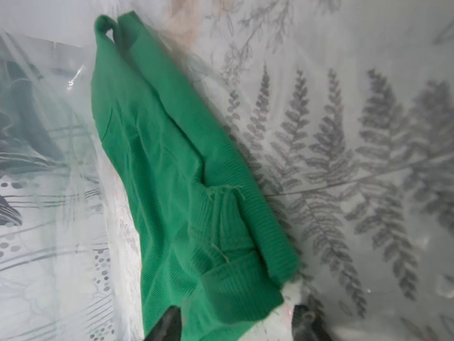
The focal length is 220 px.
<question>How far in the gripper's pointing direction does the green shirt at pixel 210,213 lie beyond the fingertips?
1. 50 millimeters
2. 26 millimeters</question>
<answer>2</answer>
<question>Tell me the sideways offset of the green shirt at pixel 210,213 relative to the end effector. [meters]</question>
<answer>left 0.013 meters</answer>
